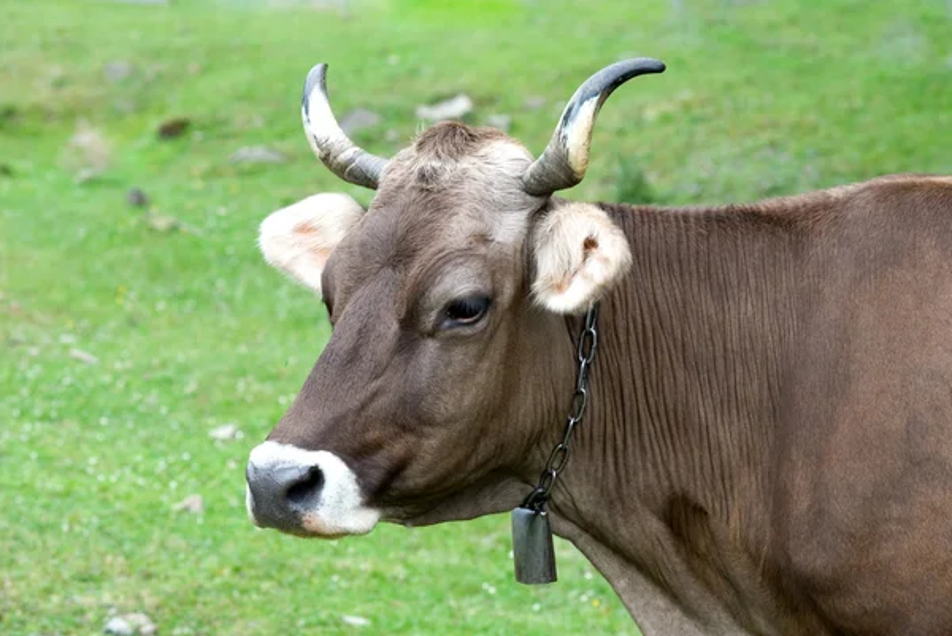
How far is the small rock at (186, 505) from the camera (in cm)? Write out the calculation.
Opposite edges: (172, 507), (203, 507)
Physical size ~ 22.1 cm
Apparent size = 203 - 172 = 31 px
Focal length ~ 1460 px
Distance = focal length * physical size / apparent size = 1460 * 22.1 / 31 = 1040.8 cm
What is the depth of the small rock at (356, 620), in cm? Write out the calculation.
Opposite edges: (341, 619), (370, 623)
Physical size ~ 17.5 cm
Apparent size = sqrt((370 - 341)**2 + (623 - 619)**2) = 29 px
Distance = focal length * physical size / apparent size = 1460 * 17.5 / 29 = 881.0 cm
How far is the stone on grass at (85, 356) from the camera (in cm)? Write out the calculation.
Opposite edges: (69, 350), (98, 362)
Physical size ~ 30.8 cm
Apparent size = sqrt((98 - 69)**2 + (362 - 350)**2) = 31 px
Distance = focal length * physical size / apparent size = 1460 * 30.8 / 31 = 1450.6 cm
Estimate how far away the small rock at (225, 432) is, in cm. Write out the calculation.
Opposite edges: (208, 436), (243, 433)
Physical size ~ 28.7 cm
Apparent size = sqrt((243 - 208)**2 + (436 - 433)**2) = 35 px
Distance = focal length * physical size / apparent size = 1460 * 28.7 / 35 = 1197.2 cm
